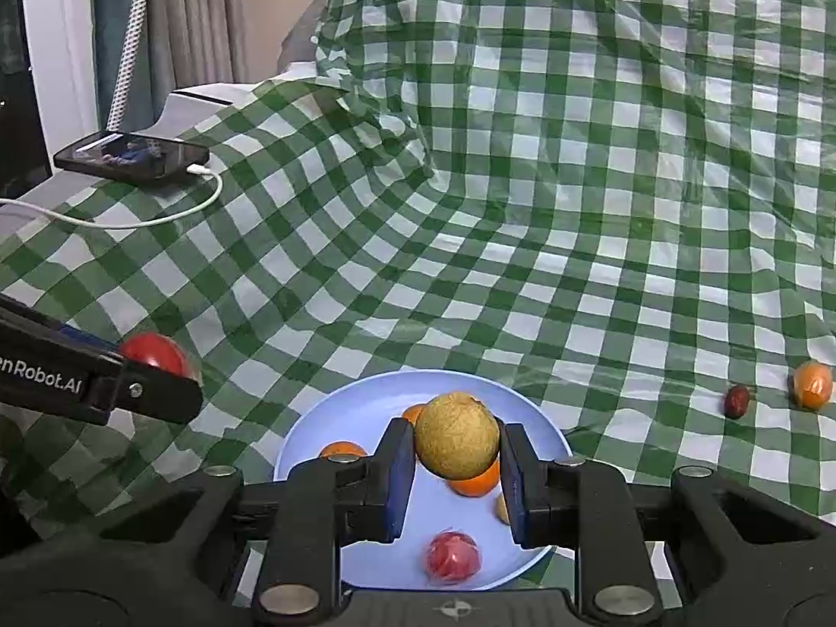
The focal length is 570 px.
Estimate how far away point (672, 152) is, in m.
0.651
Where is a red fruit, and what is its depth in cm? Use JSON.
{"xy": [452, 559], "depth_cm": 30.2}
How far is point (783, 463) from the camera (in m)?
0.383
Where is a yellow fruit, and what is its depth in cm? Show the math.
Location: (456, 436)
Opposite edges: (456, 392), (456, 480)
Size in the image = 480 - 392 = 88 px
Physical size ≈ 2.1 cm
Depth = focal length · physical size / size in the image = 570 · 2.1 / 88 = 13.6 cm
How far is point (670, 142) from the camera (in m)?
0.651
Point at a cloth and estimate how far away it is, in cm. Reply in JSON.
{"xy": [616, 162], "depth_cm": 66.8}
